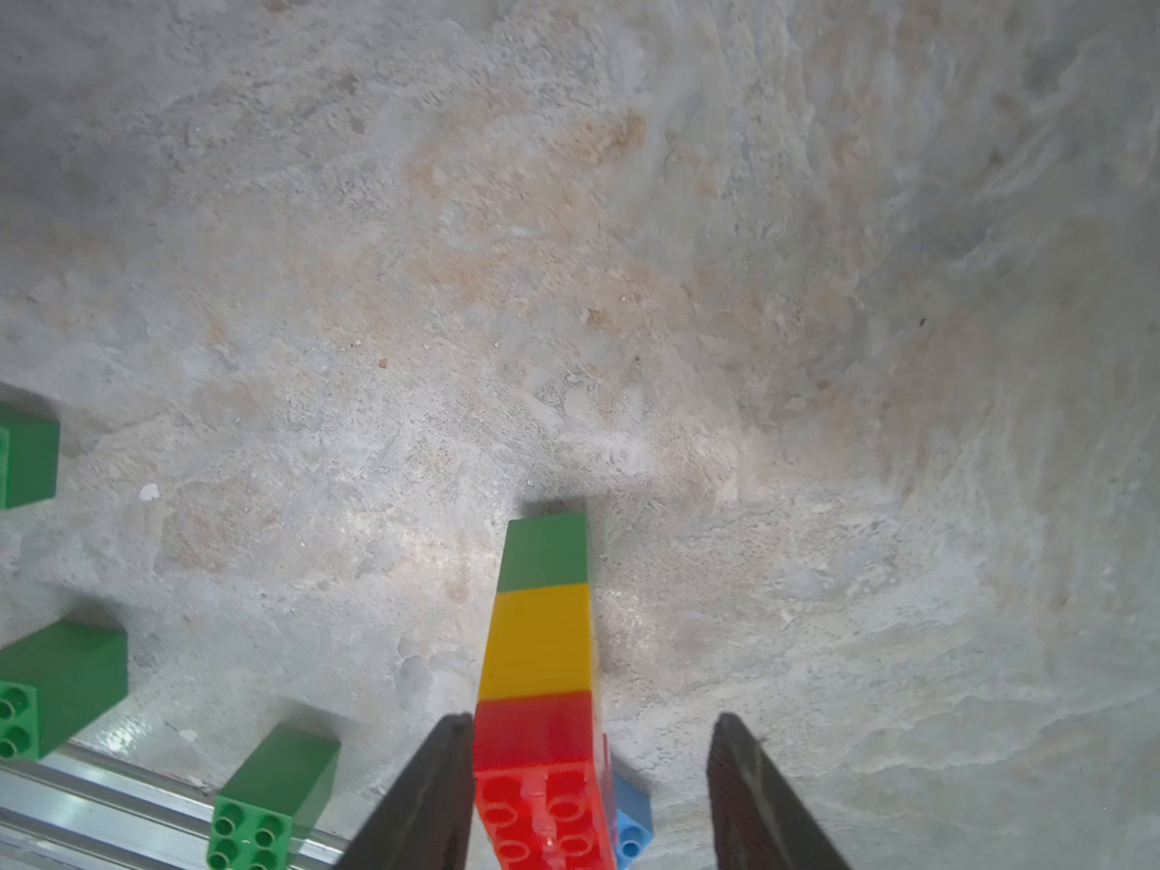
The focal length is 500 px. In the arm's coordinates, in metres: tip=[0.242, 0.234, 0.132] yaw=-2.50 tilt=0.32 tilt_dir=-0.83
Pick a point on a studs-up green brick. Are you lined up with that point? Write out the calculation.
Studs-up green brick: pixel (29, 694)
Going straight down, the gripper lands at: (601, 530)
Error right in the image ≈ -0.222 m
Error up in the image ≈ -0.054 m
Image right, in the arm's axes = (cos(yaw), sin(yaw)) = (cos(-2.50), sin(-2.50)) = (-0.801, -0.598)
Image up, in the arm's axes = (-sin(yaw), cos(yaw)) = (0.598, -0.801)
Move = error right * image right + error up * image up = -0.222 * (-0.801, -0.598) + (-0.054) * (0.598, -0.801) = (0.146, 0.176) m
Target = tip + move = (0.242, 0.234) + (0.146, 0.176) = (0.388, 0.410) m
Length of the move = sqrt(0.146^2 + 0.176^2) = 0.229 m
Lined up (within 0.02 m)? 0.229 >= 0.02, so no
